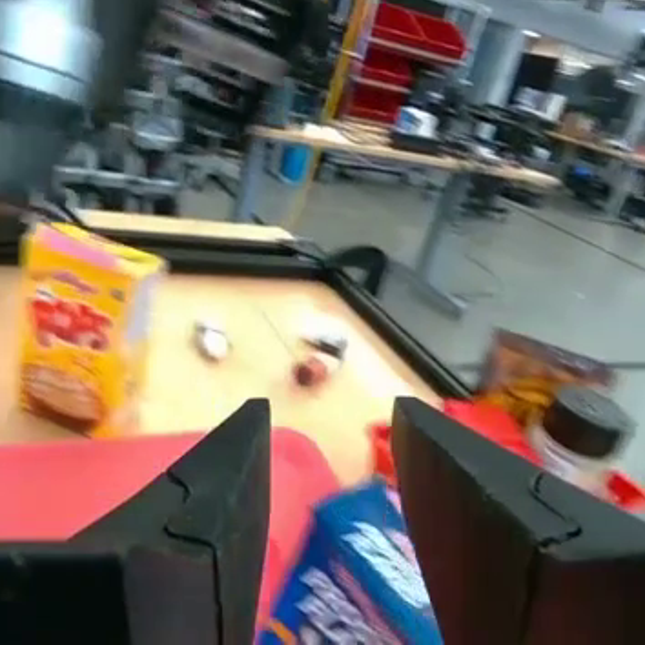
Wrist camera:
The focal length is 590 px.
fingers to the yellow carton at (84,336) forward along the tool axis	23.4 centimeters
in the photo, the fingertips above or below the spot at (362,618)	above
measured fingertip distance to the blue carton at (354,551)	9.1 centimeters
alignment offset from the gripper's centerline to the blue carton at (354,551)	1.4 centimeters right; 7.5 centimeters down
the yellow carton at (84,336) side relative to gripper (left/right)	left
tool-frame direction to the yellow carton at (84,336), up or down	down
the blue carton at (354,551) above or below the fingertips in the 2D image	below
